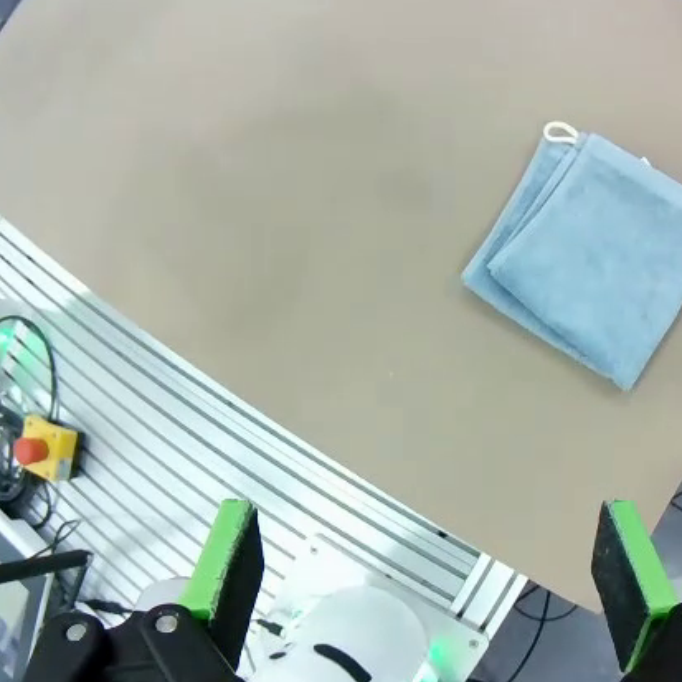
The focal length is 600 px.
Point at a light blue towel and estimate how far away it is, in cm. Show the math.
Pixel: (596, 253)
Edges: (511, 200), (681, 305)
Size in pixels = sqrt((681 - 511)^2 + (305 - 200)^2) = 200 px
Physical size ≈ 17.8 cm
Distance = focal length * physical size / size in pixels = 600 * 17.8 / 200 = 53.4 cm
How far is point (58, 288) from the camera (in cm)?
79.3
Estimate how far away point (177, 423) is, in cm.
72.2
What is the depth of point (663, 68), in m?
0.53
